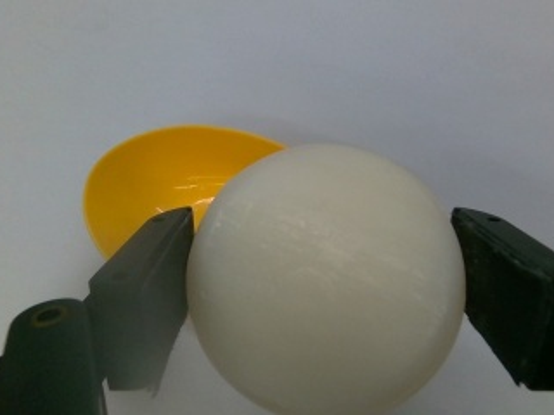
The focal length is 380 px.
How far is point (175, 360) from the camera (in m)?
0.188
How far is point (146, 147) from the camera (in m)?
0.172
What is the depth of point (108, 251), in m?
0.158
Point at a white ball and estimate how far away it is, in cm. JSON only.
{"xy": [324, 279], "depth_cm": 7.7}
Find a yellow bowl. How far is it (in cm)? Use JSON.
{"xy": [158, 178], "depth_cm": 17.9}
